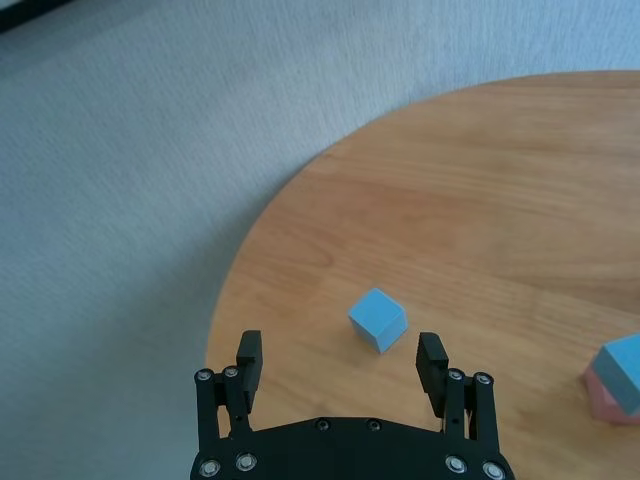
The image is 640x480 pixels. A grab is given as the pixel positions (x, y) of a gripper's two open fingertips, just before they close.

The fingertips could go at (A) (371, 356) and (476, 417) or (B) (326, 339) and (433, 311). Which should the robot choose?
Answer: B

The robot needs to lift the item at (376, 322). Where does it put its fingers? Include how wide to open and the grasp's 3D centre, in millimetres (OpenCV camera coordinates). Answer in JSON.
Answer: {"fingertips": [[355, 351], [402, 303]], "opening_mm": 53, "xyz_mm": [50, 64, 305]}

